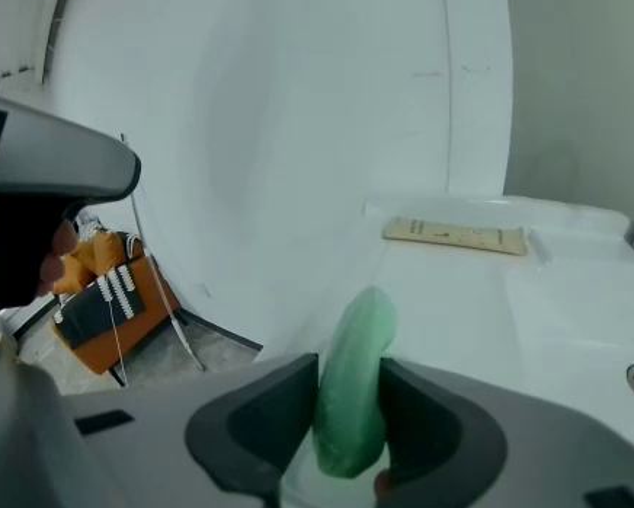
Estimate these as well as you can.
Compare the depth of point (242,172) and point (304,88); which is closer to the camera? Point (304,88) is closer to the camera.
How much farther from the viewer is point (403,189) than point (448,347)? Depth difference is 179 millimeters.
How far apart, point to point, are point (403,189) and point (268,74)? Roughly 339 millimeters in a straight line.
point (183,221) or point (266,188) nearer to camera Point (266,188) is nearer.
